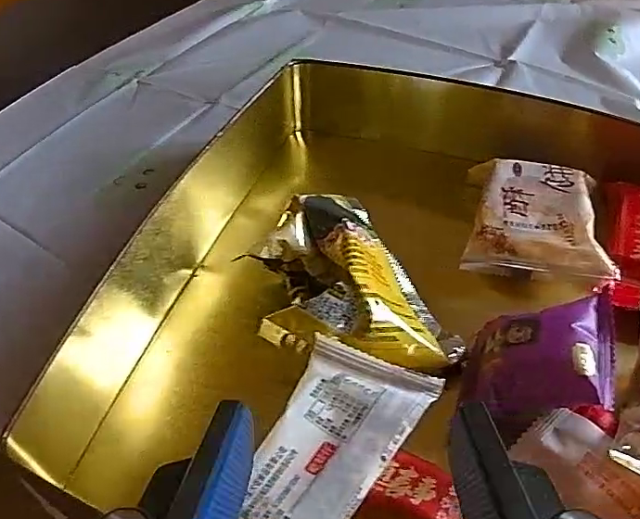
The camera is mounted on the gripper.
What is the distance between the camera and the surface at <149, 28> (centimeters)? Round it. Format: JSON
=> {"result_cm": 51}
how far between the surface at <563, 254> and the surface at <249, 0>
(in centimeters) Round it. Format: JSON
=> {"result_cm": 43}
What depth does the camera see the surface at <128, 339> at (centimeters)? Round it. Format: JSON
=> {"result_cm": 23}
